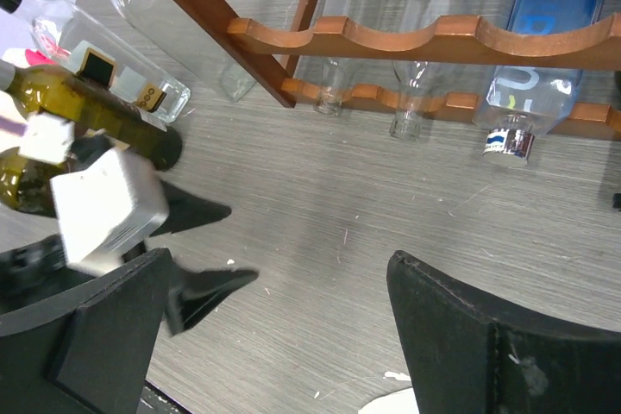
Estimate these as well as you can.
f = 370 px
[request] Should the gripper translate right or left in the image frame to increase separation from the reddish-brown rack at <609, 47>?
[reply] left
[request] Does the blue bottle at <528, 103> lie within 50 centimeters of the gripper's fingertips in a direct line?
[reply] yep
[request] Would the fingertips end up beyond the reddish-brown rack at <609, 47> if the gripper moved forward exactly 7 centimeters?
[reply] nope
